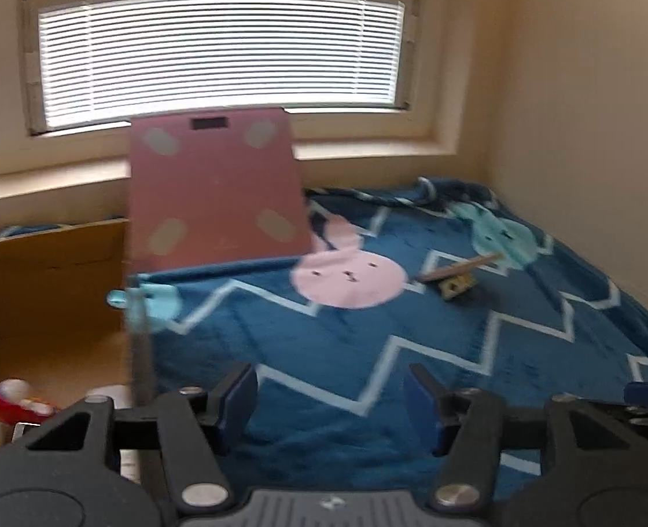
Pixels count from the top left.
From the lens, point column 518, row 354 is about 18 in away.
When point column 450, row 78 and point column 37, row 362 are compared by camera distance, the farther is point column 450, row 78.
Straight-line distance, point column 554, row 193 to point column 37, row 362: 31 in.
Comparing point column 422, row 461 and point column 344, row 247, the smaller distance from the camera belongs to point column 422, row 461.
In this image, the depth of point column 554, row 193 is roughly 26 in.
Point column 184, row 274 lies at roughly 21 in from the camera.
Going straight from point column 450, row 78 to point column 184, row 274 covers 23 in.
